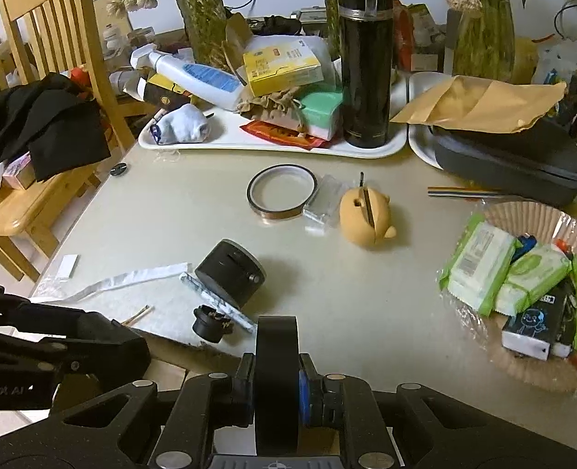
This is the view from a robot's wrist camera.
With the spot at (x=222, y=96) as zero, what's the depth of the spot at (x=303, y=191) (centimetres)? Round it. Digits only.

-11

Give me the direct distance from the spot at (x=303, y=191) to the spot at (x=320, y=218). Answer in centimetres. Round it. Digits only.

5

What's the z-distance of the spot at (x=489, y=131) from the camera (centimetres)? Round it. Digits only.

28

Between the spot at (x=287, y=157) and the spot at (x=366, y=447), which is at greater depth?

spot at (x=287, y=157)

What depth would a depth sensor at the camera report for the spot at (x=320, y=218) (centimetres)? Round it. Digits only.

40

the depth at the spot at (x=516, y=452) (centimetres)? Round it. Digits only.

5

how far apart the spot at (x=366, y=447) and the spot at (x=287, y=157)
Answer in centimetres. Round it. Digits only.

45

